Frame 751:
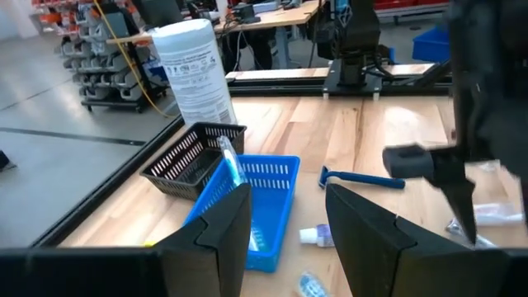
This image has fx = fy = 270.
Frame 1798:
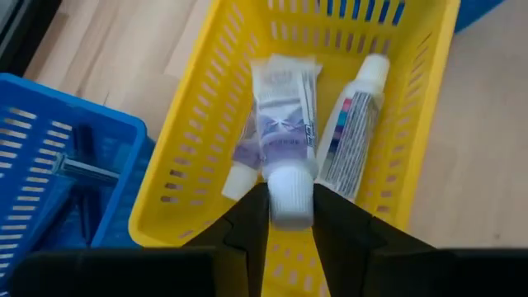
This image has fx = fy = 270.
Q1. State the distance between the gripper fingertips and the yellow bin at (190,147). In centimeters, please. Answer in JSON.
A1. {"answer_cm": 6.3}

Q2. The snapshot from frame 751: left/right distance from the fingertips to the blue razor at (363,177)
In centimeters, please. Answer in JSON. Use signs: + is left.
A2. {"left_cm": -12.5}

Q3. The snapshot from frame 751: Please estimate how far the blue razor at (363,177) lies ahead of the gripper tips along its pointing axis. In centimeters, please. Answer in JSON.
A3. {"answer_cm": 24.3}

